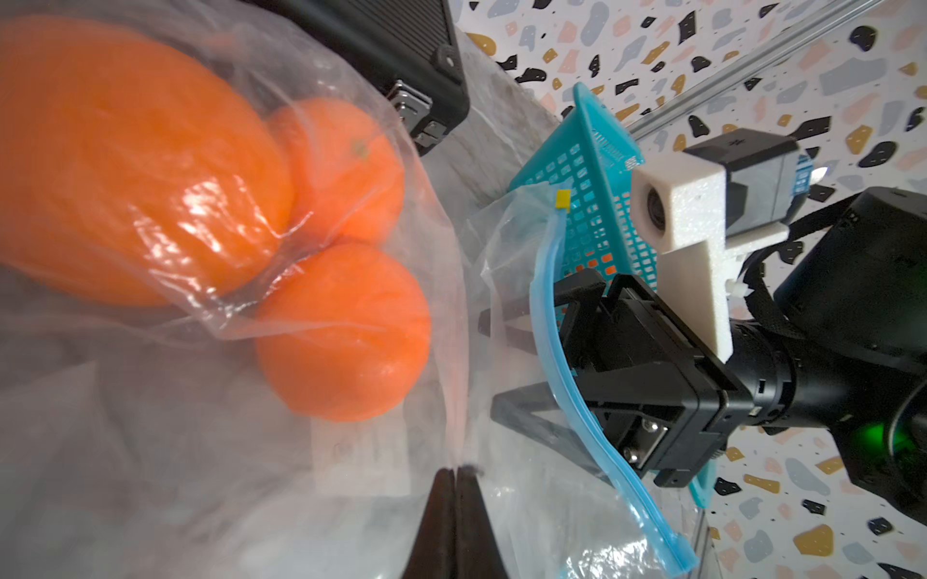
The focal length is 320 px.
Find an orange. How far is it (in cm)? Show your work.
Pixel: (343, 368)
Edge pixels: (306, 259), (383, 413)
Size in pixels = √((383 - 306)² + (413 - 259)²) = 172 px
Physical size ≈ 6.3 cm
Distance from the camera = focal length × physical size / size in pixels = 320 × 6.3 / 172 = 11.7 cm
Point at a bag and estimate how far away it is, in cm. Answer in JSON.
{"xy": [230, 252], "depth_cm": 9.3}
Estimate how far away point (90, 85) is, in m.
0.076
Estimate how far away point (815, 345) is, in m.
0.165
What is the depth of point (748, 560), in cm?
59.9
